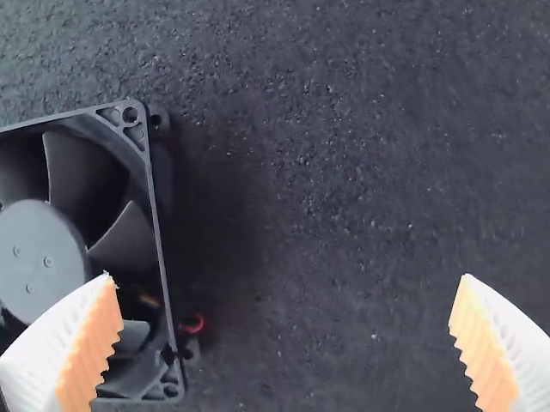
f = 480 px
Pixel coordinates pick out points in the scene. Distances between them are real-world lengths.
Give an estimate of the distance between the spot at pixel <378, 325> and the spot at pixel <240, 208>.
Between the spot at pixel <378, 325> and the spot at pixel <240, 208>, the distance is 66 mm.
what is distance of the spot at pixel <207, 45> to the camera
The spot at pixel <207, 45> has a depth from the camera of 153 mm.
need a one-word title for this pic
Fan
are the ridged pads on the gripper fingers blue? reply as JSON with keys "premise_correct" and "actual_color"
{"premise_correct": false, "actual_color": "orange"}
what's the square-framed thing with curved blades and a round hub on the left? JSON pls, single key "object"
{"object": "cooling fan"}
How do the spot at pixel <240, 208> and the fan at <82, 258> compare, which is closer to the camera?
Between the spot at pixel <240, 208> and the fan at <82, 258>, the one more in the foreground is the fan at <82, 258>.
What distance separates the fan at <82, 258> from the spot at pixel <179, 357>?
Measured point to point, the fan at <82, 258> and the spot at pixel <179, 357> are 41 mm apart.
